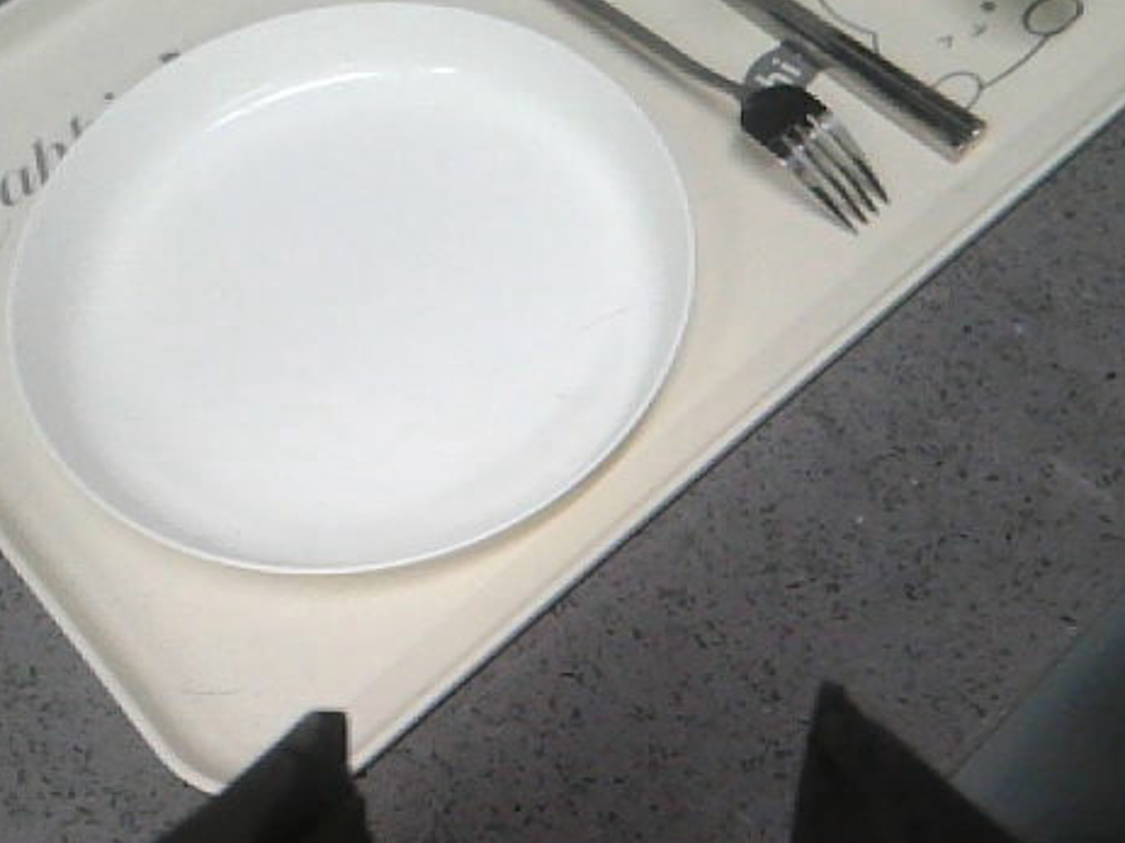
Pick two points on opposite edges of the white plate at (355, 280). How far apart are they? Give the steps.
Physical span ≈ 18.3 cm
Edges: (13, 287), (691, 287)
Apparent span = 691 - 13 = 678 px
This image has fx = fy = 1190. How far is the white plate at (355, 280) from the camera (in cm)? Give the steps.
Distance from the camera = focal length · physical span / apparent span = 1190 · 18.3 / 678 = 32.1 cm
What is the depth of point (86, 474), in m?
0.301
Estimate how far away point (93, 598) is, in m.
0.304
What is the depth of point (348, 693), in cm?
29.1
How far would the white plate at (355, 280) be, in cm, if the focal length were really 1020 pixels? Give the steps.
Distance from the camera = focal length · physical span / apparent span = 1020 · 18.3 / 678 = 27.5 cm
